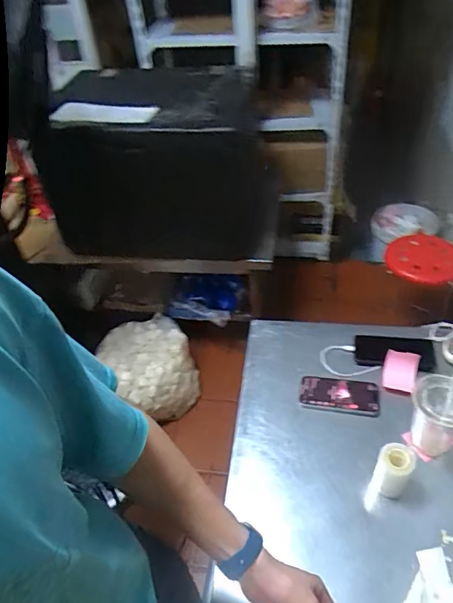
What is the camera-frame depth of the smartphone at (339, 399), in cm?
89.3
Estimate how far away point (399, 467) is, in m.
0.711
